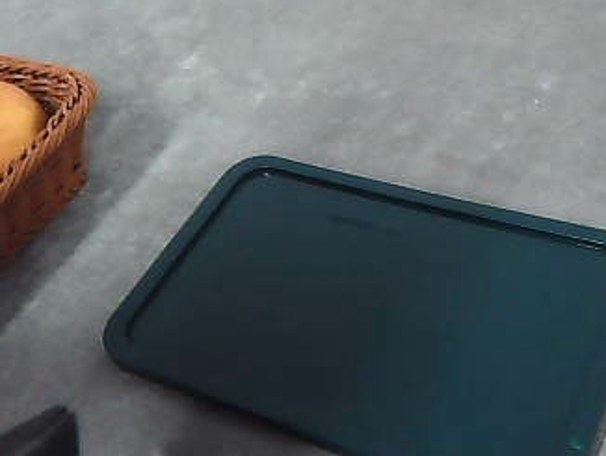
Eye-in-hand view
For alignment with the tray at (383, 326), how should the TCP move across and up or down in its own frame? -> Shift 0.2 cm to the left and 13.2 cm down.
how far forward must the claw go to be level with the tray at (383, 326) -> That'd be 28.2 cm.
